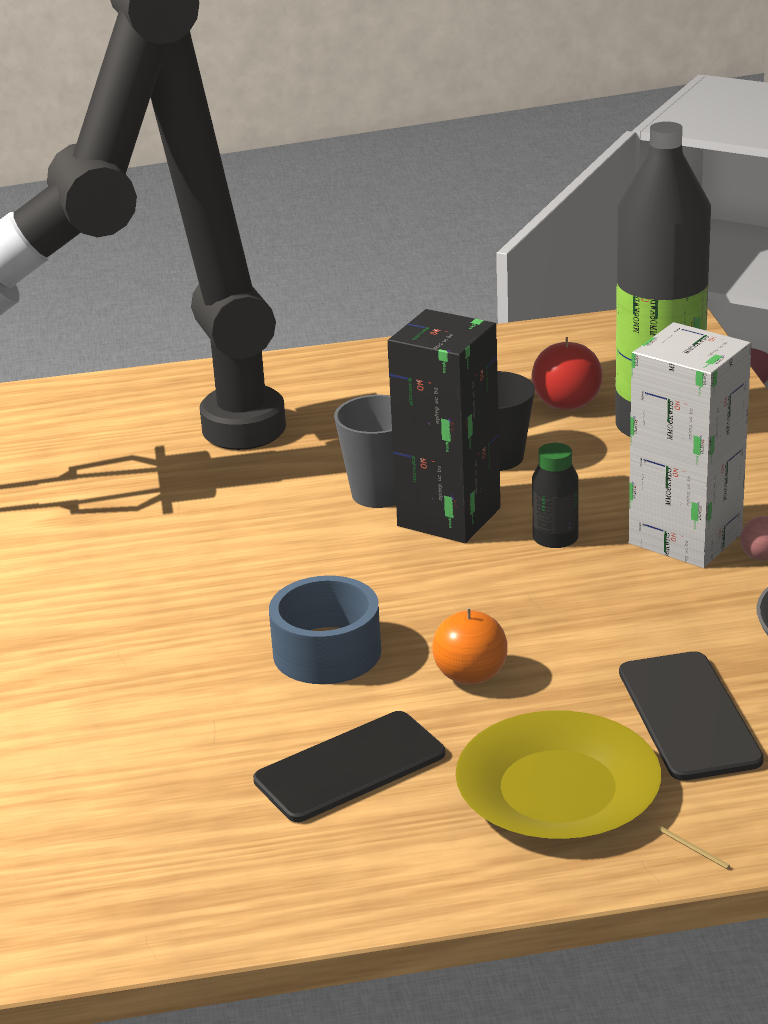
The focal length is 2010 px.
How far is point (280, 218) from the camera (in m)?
4.869
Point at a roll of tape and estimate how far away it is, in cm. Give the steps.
Position in the image: (325, 611)
Edge pixels: (271, 633), (379, 626)
Size in the image = √((379 − 271)² + (633 − 626)²) = 108 px
Physical size ≈ 9.0 cm
Depth = focal length × physical size ÷ size in the image = 2010 × 9.0 ÷ 108 = 167.5 cm
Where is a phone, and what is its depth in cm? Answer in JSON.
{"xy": [690, 716], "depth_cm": 159.3}
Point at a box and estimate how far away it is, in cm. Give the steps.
Position in the image: (445, 424)
Edge pixels: (441, 312), (446, 538)
Size in the image = √((446 − 441)² + (538 − 312)²) = 226 px
Physical size ≈ 20.8 cm
Depth = focal length × physical size ÷ size in the image = 2010 × 20.8 ÷ 226 = 185.0 cm
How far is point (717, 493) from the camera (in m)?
1.769
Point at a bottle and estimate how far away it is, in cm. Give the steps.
Position in the image: (659, 255)
Edge pixels: (617, 279), (708, 280)
Size in the image = √((708 − 617)² + (280 − 279)²) = 91 px
Physical size ≈ 8.6 cm
Depth = focal length × physical size ÷ size in the image = 2010 × 8.6 ÷ 91 = 190.0 cm
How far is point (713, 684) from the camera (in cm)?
162.8
